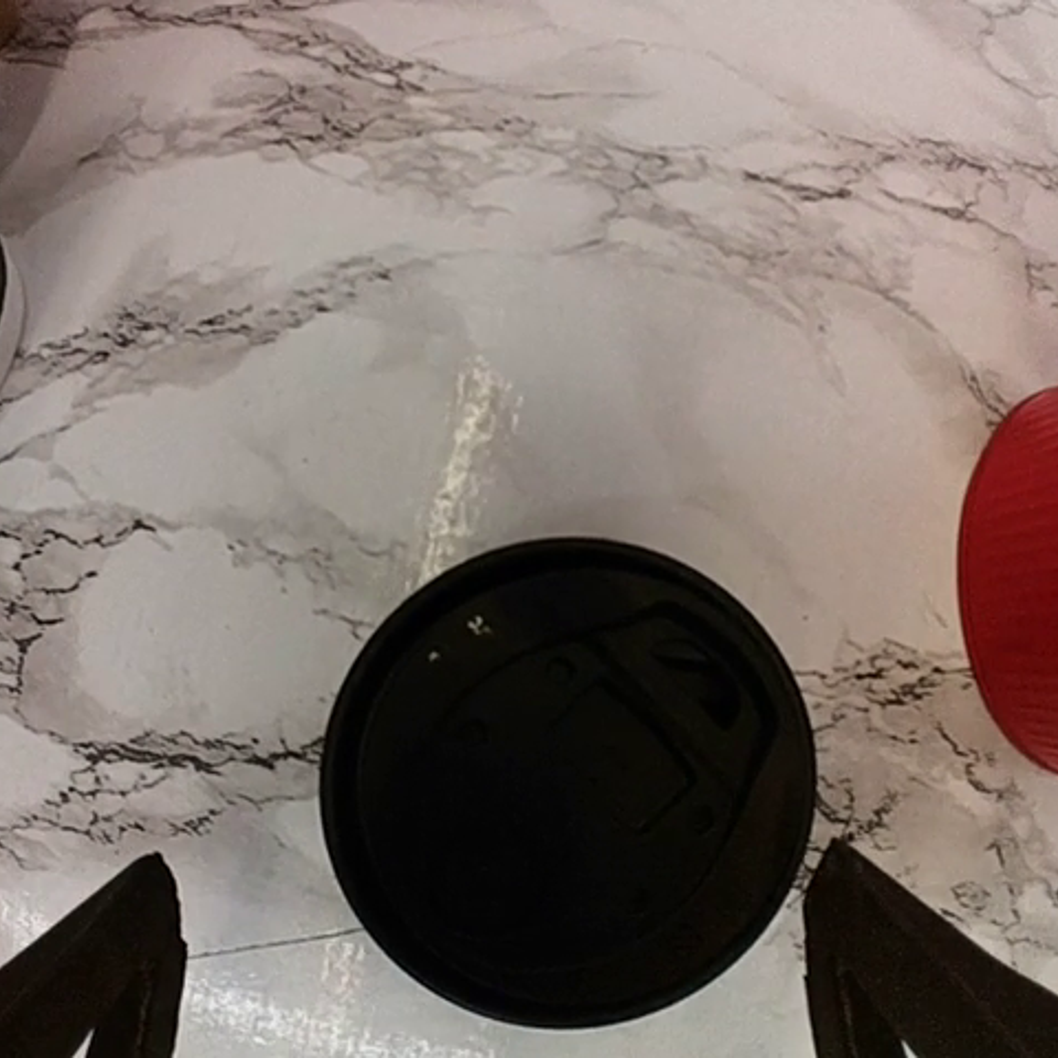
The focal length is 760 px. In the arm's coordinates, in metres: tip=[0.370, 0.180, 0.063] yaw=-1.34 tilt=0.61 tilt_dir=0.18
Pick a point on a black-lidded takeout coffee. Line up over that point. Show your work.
Black-lidded takeout coffee: pixel (567, 783)
Going straight down, the gripper lands at: (490, 864)
Gap right in the picture ≈ 0.013 m
Gap up in the picture ≈ 0.012 m
Picture right, in the arm's axes = (cos(yaw), sin(yaw)) = (cos(-1.34), sin(-1.34)) = (0.229, -0.973)
Picture up, in the arm's axes = (-sin(yaw), cos(yaw)) = (0.973, 0.229)
Move = gap right * picture right + gap up * picture up = 0.013 * (0.229, -0.973) + 0.012 * (0.973, 0.229) = (0.015, -0.010) m
New position = tip + move = (0.370, 0.180) + (0.015, -0.010) = (0.385, 0.170) m
Length of the move = sqrt(0.015^2 + (-0.010)^2) = 0.018 m
Lined up before moving (within 0.02 m)? 0.018 < 0.02, so yes
